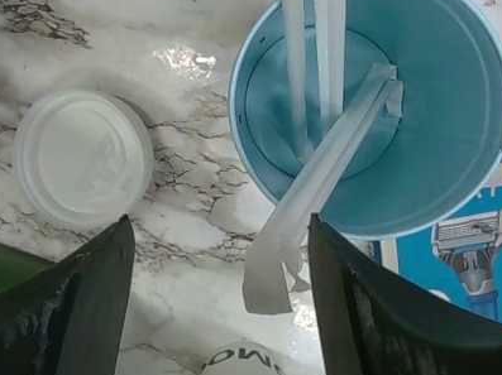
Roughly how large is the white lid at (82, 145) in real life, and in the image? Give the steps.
Actual span ≈ 9.1 cm
Opposite edges: (82, 91), (82, 229)
Apparent span = 229 - 91 = 138 px
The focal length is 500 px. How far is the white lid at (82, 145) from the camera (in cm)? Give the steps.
Depth = focal length * actual span / apparent span = 500 * 9.1 / 138 = 33.0 cm
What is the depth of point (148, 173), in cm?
32.7
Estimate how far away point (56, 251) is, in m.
0.360
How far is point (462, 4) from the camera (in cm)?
18.8
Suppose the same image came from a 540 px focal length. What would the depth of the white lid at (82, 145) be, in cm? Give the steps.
Depth = focal length * actual span / apparent span = 540 * 9.1 / 138 = 35.6 cm
